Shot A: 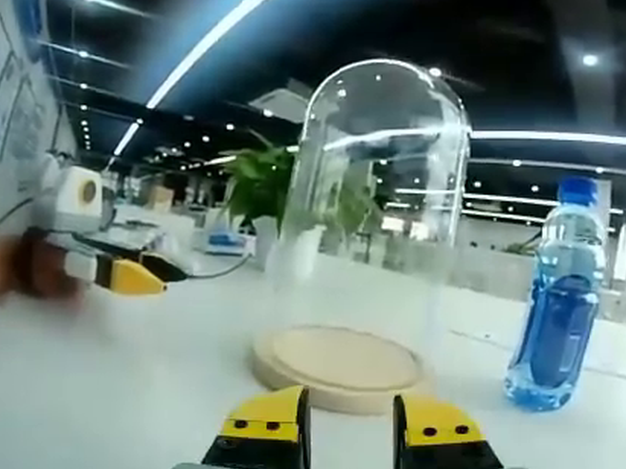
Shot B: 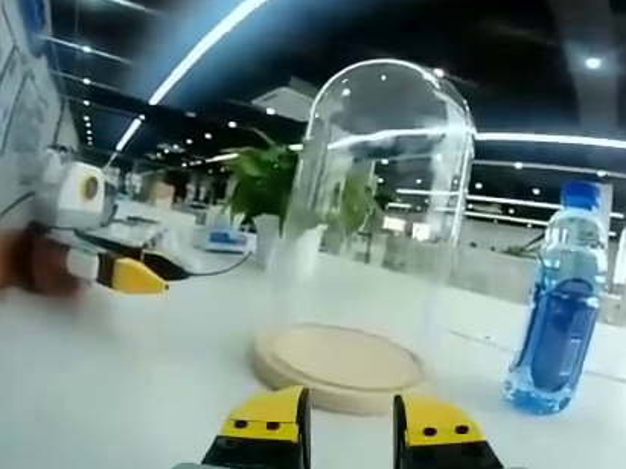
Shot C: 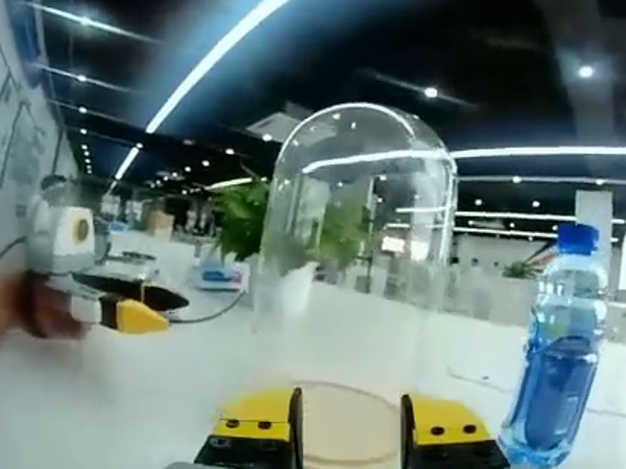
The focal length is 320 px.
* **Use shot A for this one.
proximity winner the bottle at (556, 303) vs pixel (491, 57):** the bottle at (556, 303)
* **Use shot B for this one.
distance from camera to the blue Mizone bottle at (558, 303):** 0.7 feet
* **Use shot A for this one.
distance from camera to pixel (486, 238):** 14.7 feet
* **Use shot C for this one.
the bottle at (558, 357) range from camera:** 0.6 feet
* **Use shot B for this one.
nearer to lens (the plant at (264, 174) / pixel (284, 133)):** the plant at (264, 174)
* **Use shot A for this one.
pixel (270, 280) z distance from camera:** 2.2 feet
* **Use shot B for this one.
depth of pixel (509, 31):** 6.6 feet
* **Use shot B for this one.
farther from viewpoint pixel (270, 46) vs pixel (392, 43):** pixel (270, 46)
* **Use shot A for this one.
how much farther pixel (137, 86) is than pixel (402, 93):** 12.5 feet
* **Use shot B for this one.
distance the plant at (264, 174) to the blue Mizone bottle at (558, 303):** 1.9 feet
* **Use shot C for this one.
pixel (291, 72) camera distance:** 10.6 feet
